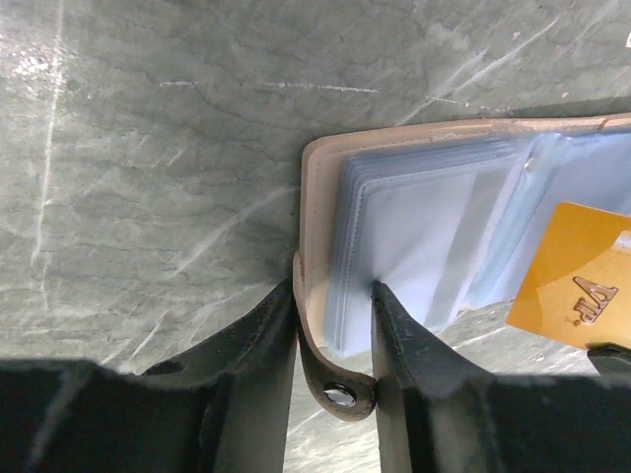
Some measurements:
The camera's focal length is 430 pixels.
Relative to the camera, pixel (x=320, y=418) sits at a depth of 25.1 cm.
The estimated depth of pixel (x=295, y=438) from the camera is 26.2 cm.
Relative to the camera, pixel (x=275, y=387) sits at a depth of 9.4 cm.
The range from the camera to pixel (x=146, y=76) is 9.2 cm.
